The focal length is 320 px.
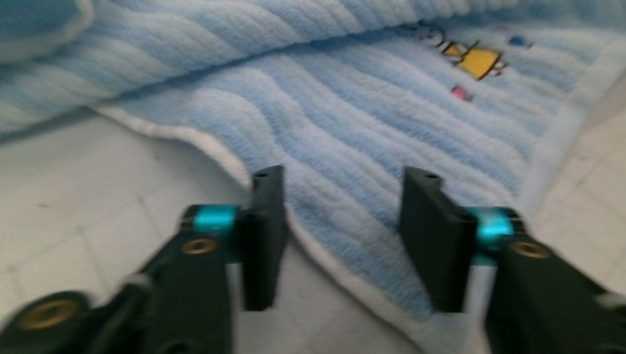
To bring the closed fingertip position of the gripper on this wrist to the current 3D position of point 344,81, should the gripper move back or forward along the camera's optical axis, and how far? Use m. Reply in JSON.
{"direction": "forward", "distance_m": 0.030}

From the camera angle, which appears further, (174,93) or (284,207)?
(174,93)

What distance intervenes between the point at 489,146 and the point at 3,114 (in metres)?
0.19

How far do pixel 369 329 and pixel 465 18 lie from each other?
0.518 ft

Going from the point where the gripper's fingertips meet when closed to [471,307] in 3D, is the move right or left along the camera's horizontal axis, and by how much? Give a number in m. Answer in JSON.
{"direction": "right", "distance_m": 0.033}

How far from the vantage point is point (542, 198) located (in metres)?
0.12

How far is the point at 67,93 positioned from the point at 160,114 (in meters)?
0.03

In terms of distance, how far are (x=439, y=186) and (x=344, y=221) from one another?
3.6 centimetres

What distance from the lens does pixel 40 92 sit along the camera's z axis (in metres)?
0.12

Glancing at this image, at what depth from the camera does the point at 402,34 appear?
0.16 meters

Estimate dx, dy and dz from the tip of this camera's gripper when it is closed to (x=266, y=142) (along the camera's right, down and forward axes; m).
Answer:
(-0.027, -0.021, 0.008)

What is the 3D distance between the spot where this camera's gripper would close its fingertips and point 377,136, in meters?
0.03

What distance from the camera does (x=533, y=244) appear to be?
67mm

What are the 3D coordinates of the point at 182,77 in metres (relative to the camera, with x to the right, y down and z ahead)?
(-0.054, -0.041, 0.132)

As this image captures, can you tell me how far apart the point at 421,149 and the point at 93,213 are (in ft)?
0.40

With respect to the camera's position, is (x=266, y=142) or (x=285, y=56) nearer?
(x=266, y=142)

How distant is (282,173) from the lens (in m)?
0.09

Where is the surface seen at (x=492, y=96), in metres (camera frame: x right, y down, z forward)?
(0.082, -0.037, 0.146)

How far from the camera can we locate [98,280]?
0.10 m

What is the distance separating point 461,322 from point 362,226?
0.04 metres

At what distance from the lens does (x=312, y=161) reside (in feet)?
0.40

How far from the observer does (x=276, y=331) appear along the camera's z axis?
93 mm

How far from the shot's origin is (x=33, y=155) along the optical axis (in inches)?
4.67

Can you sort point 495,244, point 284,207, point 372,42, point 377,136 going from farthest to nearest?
point 372,42
point 377,136
point 284,207
point 495,244

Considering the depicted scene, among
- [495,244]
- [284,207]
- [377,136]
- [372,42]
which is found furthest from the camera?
[372,42]

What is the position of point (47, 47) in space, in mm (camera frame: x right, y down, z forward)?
(-94, -46, 113)
